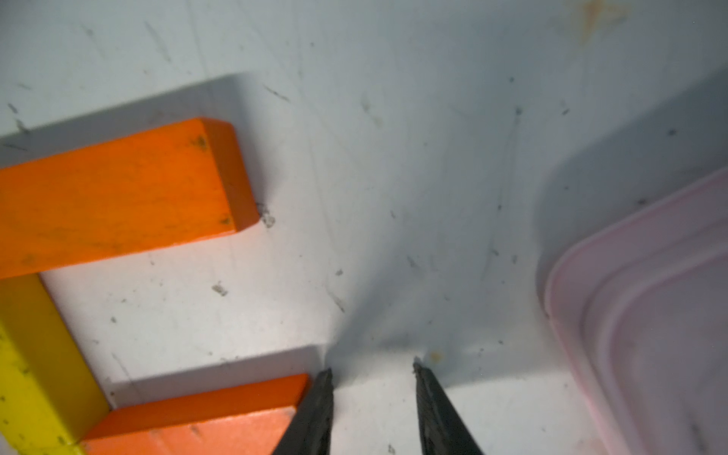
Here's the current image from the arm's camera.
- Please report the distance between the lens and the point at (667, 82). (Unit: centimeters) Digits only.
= 6.5
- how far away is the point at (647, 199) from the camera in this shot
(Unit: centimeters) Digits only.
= 7.2
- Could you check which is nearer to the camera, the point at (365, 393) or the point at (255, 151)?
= point at (255, 151)
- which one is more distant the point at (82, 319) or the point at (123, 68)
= point at (82, 319)
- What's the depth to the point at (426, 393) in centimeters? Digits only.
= 8.0
